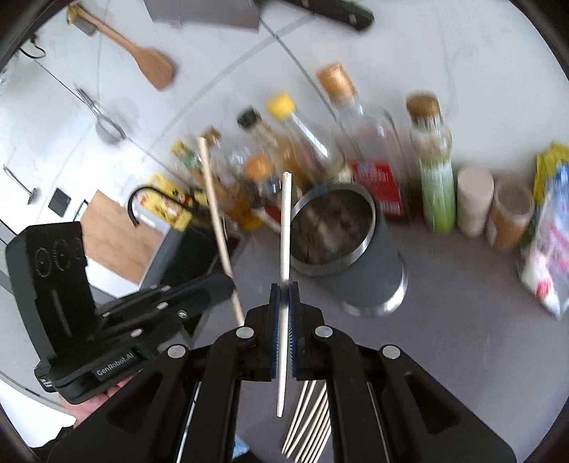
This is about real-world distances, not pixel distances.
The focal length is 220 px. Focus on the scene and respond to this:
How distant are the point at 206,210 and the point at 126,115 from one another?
0.461 meters

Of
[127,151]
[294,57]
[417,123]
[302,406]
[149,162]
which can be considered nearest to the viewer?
[417,123]

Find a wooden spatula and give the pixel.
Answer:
(142, 53)

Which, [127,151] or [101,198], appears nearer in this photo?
[101,198]

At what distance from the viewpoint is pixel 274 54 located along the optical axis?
0.643ft

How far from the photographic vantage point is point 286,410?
10.33 inches

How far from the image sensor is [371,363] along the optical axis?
65 mm

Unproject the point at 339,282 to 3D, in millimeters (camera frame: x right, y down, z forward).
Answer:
(51, 41, 188)

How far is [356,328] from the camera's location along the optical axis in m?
0.278

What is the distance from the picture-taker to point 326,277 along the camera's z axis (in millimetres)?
180

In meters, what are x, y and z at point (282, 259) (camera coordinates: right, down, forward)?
(0.000, 0.013, 0.120)

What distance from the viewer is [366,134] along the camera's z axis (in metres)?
0.196

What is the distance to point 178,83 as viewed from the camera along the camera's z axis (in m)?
0.295

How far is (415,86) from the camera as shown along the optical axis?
155 mm

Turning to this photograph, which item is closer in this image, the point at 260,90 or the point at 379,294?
the point at 379,294

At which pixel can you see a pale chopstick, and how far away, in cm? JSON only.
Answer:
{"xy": [285, 228], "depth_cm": 11.7}

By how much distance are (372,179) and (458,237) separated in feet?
0.525

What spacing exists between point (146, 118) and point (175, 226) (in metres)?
0.461

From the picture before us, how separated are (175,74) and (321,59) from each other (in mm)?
264
